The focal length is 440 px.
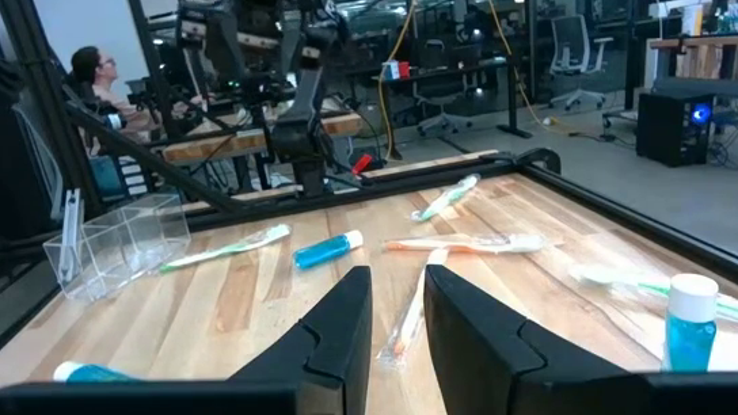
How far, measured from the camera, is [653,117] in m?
3.13

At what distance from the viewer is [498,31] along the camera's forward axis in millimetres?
4293

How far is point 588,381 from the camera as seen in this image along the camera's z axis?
0.05 m

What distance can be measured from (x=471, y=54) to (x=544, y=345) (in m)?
4.41

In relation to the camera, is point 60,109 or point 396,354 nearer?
point 396,354

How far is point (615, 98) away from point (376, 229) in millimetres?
5040

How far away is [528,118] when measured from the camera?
498.7cm

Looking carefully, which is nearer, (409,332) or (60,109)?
(409,332)

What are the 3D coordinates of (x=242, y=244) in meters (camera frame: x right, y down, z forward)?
(-0.186, 0.055, 0.648)

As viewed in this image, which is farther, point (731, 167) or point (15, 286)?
point (731, 167)

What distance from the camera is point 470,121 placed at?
15.884 ft

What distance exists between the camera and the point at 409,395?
0.33 metres

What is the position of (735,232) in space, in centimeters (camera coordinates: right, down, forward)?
(175.8, 12.1, 212.0)

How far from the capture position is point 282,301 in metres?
0.48

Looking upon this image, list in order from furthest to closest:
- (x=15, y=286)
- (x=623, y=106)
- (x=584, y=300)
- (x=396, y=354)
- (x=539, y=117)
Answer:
(x=539, y=117), (x=623, y=106), (x=15, y=286), (x=584, y=300), (x=396, y=354)

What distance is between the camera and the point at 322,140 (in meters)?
0.74

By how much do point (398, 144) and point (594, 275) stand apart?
162.62 inches

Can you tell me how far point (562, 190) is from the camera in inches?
26.27

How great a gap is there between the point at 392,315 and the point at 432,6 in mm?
4300

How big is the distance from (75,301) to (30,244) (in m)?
0.29

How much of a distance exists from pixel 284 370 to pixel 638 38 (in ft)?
15.19

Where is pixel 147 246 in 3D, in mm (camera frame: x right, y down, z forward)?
(-314, 55, 620)

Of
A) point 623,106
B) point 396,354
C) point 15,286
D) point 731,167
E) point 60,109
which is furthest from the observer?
point 623,106
